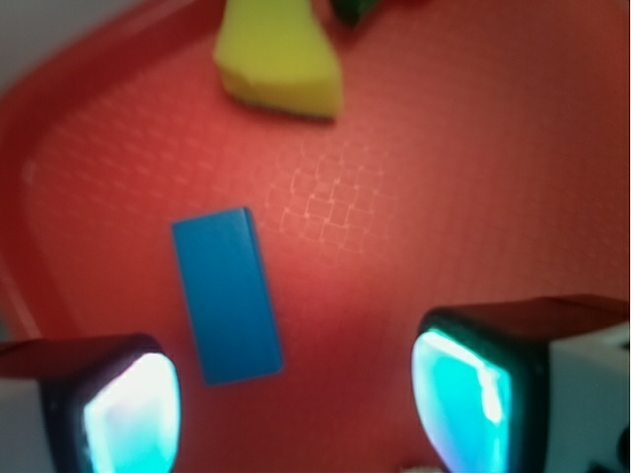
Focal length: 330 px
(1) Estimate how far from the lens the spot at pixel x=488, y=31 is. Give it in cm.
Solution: 13.4 centimeters
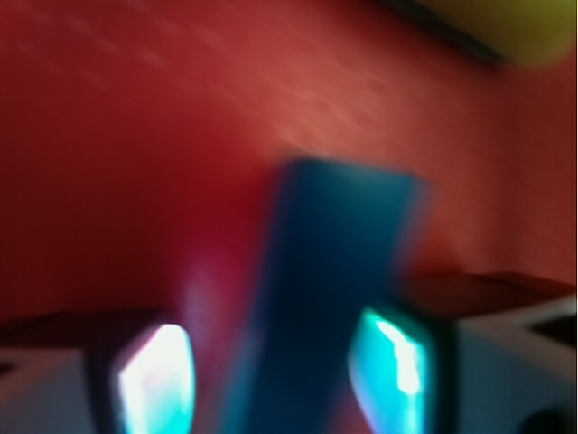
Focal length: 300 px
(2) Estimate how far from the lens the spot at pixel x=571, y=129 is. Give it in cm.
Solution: 8.2 centimeters
